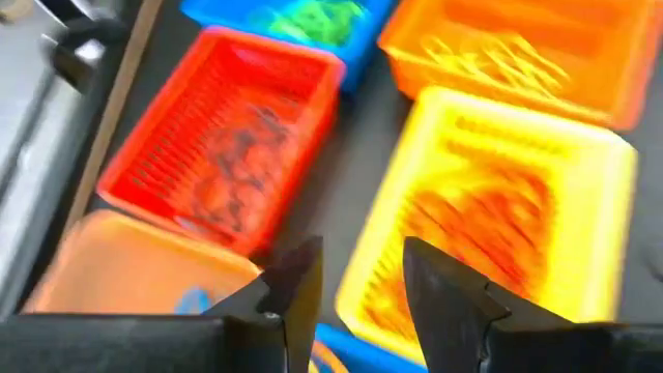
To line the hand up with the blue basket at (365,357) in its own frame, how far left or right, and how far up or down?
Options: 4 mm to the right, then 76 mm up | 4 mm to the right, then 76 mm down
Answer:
4 mm to the right, then 76 mm down
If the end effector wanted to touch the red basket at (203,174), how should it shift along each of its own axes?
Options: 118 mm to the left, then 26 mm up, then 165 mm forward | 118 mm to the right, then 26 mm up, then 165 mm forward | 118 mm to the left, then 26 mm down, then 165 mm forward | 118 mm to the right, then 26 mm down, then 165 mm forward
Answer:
118 mm to the left, then 26 mm down, then 165 mm forward
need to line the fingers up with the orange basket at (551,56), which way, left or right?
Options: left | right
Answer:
right
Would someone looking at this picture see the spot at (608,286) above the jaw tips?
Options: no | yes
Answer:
no
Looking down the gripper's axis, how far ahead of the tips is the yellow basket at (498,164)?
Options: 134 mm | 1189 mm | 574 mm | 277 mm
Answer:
134 mm
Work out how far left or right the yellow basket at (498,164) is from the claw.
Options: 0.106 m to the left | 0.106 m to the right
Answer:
0.106 m to the right
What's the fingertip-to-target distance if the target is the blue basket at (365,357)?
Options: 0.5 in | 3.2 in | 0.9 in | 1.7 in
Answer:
3.2 in
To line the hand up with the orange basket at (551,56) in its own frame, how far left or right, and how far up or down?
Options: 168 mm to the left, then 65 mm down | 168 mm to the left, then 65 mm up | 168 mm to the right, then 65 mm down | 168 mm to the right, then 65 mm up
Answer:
168 mm to the right, then 65 mm up
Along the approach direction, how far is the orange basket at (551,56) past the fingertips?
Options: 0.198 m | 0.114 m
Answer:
0.198 m
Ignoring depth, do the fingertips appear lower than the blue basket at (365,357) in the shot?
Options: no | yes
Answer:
no
